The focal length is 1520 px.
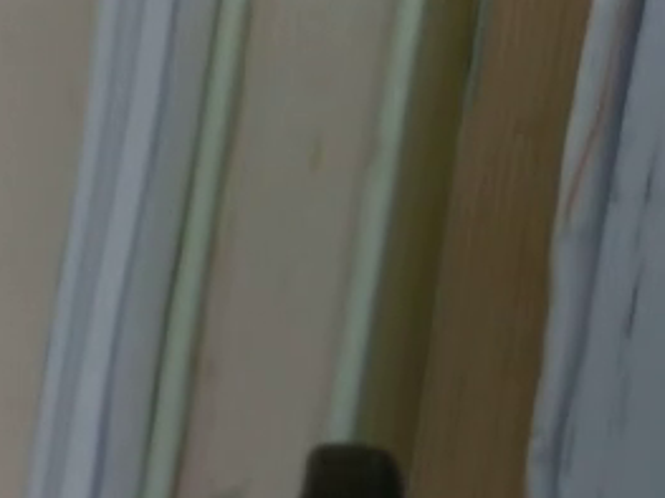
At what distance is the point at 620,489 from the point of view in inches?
6.78

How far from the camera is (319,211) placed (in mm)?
165

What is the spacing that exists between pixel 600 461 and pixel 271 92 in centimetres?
5.5

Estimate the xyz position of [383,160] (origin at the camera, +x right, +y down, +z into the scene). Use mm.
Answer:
(5, -10, 165)

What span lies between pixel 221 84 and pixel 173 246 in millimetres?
18

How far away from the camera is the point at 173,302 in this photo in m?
0.165

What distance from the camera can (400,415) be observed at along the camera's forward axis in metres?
0.183

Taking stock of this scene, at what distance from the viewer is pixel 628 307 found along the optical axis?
0.562 feet

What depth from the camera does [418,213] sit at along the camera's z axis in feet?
0.579

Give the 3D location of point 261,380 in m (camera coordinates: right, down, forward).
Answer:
(-0.008, 0.014, 0.167)

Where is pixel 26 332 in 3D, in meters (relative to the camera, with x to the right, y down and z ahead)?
(-0.036, 0.010, 0.177)

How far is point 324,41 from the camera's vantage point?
16.4cm

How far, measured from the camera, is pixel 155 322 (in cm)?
16.4

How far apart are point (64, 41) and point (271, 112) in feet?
0.092

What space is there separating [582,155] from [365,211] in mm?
26

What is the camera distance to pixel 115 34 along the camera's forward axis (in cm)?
16.2

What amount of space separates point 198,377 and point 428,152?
37 mm

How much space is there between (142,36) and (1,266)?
36 millimetres
